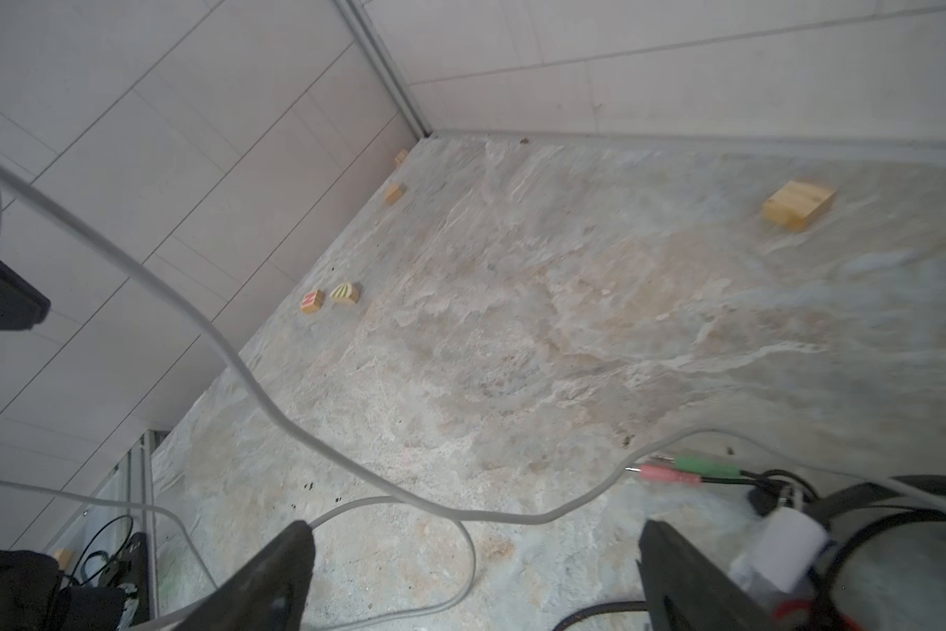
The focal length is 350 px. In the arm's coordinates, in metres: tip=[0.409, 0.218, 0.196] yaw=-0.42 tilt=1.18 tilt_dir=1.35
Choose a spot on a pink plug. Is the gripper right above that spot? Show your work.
Pink plug: at (652, 471)
Going straight down, the gripper lands at: (597, 595)
Gap right in the picture ~ 0.051 m
Gap up in the picture ~ 0.061 m
Picture right, in the arm's axes = (cos(yaw), sin(yaw)) = (cos(-0.42), sin(-0.42)) = (0.913, -0.408)
Picture up, in the arm's axes = (-sin(yaw), cos(yaw)) = (0.408, 0.913)
Move = gap right * picture right + gap up * picture up = 0.051 * (0.913, -0.408) + 0.061 * (0.408, 0.913) = (0.071, 0.035) m
Goal = tip + move = (0.409, 0.218) + (0.071, 0.035) = (0.480, 0.253) m
Distance to move = sqrt(0.071**2 + 0.035**2) = 0.079 m
Lined up (within 0.02 m)? 0.079 >= 0.02, so no
